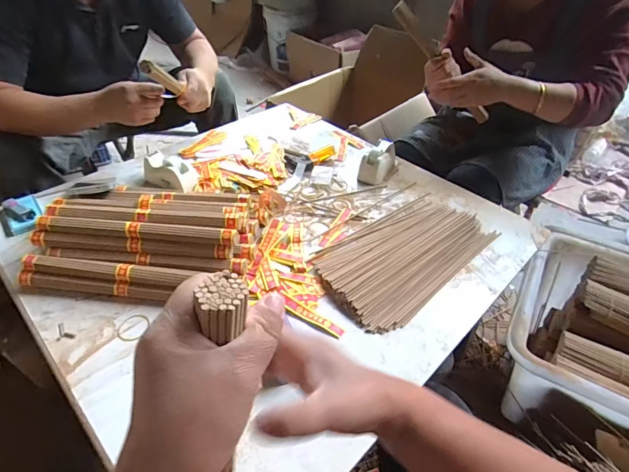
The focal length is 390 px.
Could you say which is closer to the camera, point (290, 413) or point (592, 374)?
point (290, 413)

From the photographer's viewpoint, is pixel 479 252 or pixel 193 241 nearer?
pixel 193 241

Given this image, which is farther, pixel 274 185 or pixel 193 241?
pixel 274 185

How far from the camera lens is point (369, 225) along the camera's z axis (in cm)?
75.9

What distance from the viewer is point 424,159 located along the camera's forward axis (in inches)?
37.24

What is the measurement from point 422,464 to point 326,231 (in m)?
0.491

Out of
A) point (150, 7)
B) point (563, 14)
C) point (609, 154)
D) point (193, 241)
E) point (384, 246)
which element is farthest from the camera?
point (609, 154)

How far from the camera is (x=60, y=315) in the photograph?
595 mm

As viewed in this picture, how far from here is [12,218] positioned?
73.8 centimetres

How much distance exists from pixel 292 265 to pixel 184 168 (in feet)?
1.095

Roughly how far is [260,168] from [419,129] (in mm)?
445

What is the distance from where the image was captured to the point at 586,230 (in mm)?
1365

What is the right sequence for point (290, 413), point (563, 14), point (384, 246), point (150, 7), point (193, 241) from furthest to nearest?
point (150, 7) → point (563, 14) → point (384, 246) → point (193, 241) → point (290, 413)

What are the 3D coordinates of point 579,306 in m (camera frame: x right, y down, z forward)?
(0.573, 0.152, 0.828)

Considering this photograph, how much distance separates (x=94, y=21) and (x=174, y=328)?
1066mm

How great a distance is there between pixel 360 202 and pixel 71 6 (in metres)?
0.797

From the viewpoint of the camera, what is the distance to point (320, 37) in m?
2.214

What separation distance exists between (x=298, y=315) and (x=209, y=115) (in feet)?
2.610

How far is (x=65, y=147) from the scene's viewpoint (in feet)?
3.245

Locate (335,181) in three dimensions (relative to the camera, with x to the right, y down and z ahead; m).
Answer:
(0.046, -0.121, 0.868)

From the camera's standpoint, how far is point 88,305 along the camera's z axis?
607mm

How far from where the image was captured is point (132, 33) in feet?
3.394

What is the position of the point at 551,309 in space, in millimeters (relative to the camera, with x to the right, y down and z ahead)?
(596, 185, 968)
